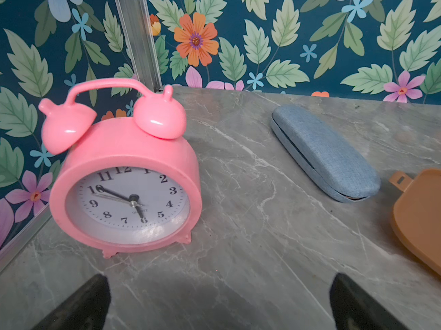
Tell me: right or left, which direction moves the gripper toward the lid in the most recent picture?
Right
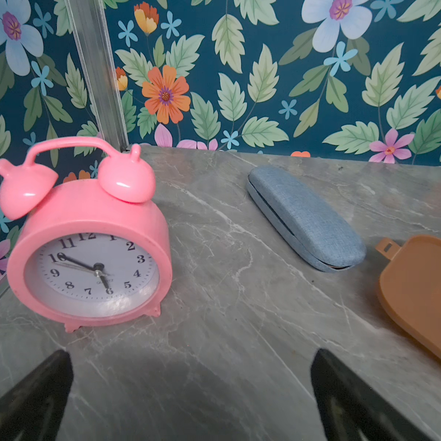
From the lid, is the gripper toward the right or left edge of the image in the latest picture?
Left
